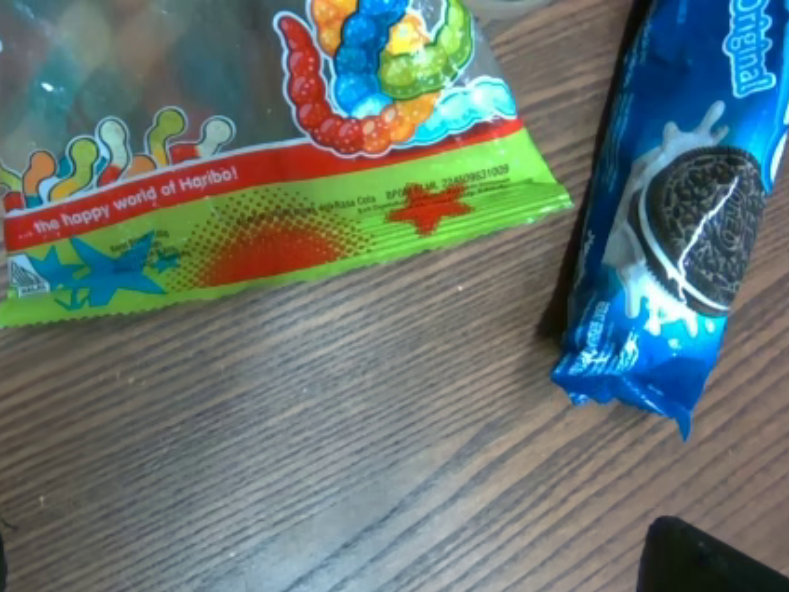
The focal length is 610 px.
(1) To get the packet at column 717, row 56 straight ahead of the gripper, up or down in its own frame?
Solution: You'd move up.
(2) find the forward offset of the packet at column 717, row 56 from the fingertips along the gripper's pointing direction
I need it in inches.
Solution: That'd be 4.7 in.
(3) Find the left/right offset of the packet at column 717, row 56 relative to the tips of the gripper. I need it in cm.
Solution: Just about 11.7 cm right.
